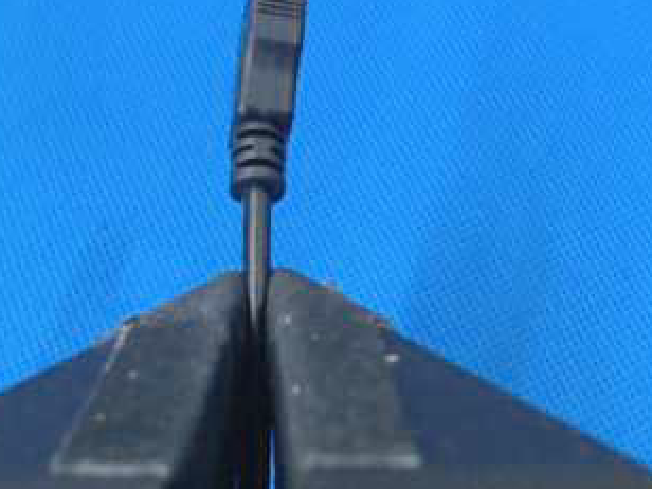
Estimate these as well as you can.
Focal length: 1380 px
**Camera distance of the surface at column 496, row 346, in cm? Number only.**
21.5

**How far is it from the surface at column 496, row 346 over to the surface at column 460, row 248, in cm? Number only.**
1.8

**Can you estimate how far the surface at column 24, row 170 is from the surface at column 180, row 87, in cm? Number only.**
3.1

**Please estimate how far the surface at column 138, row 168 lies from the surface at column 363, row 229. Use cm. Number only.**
3.9

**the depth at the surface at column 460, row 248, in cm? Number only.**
22.3

